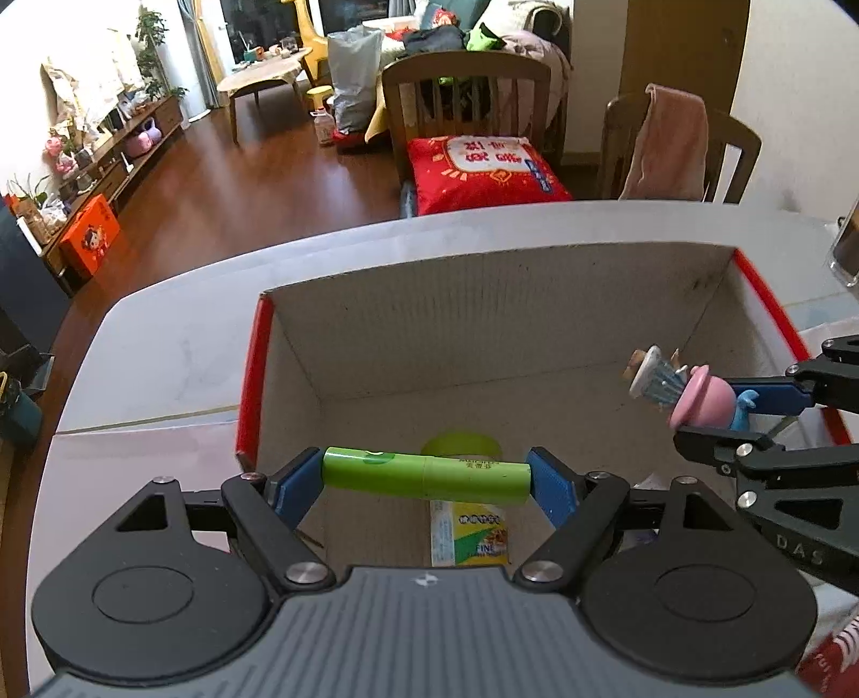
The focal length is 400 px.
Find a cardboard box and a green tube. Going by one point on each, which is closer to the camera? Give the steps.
Cardboard box: pixel (514, 347), depth ≈ 24.2 cm
Green tube: pixel (347, 469), depth ≈ 13.7 cm
Compare the depths: 13.7 < 24.2
Closer: green tube
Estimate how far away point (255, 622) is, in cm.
4.6
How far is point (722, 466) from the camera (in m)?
0.124
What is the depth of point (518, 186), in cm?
78.7
